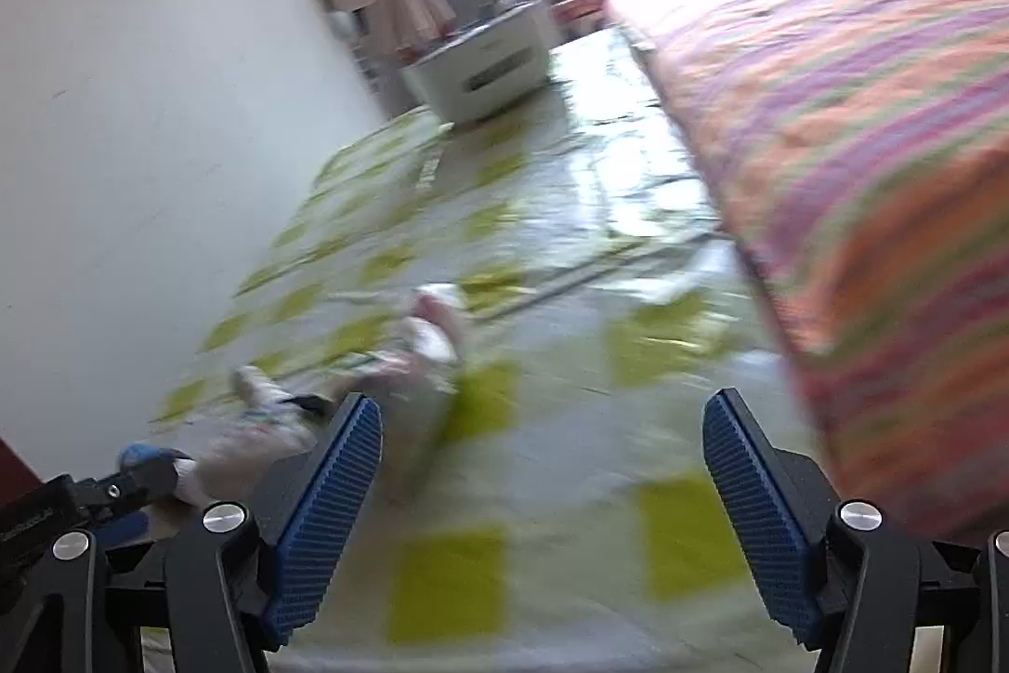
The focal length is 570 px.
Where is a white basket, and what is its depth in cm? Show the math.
Position in the image: (480, 76)
Endpoints: (423, 101), (545, 39)
Apparent size = sqrt((545 - 423)^2 + (101 - 39)^2) = 137 px
Physical size ≈ 18.7 cm
Depth = focal length * physical size / apparent size = 570 * 18.7 / 137 = 77.8 cm
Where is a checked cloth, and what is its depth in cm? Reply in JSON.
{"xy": [442, 582], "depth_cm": 21.3}
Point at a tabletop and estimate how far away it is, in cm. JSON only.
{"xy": [536, 592], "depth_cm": 19.4}
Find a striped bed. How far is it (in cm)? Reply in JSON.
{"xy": [1001, 137], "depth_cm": 26.5}
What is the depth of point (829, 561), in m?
0.069
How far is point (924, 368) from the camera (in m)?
0.270
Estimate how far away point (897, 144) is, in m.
0.311
